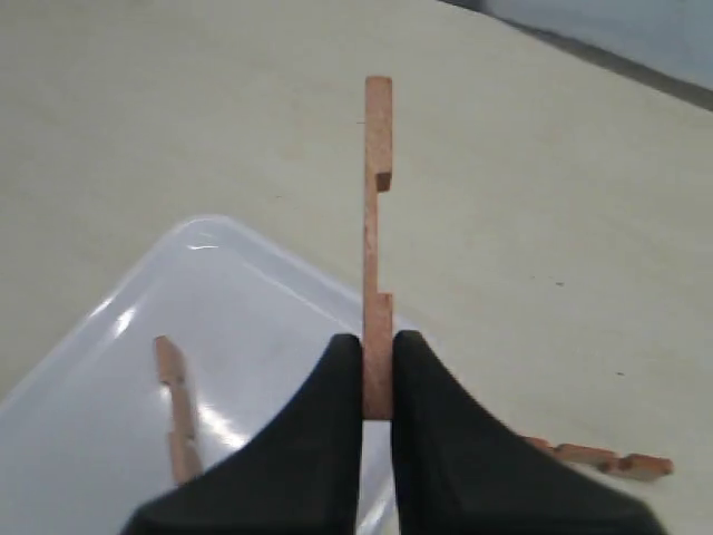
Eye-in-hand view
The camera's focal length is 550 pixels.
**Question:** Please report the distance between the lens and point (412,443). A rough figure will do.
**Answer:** 8 centimetres

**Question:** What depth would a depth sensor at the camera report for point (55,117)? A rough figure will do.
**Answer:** 41 centimetres

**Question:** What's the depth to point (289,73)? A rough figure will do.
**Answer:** 43 centimetres

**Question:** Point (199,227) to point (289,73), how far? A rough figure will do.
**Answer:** 15 centimetres

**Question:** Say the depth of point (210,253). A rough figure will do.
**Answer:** 35 centimetres

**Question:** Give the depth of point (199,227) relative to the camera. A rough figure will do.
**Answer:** 35 centimetres

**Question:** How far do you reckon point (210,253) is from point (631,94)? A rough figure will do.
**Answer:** 33 centimetres

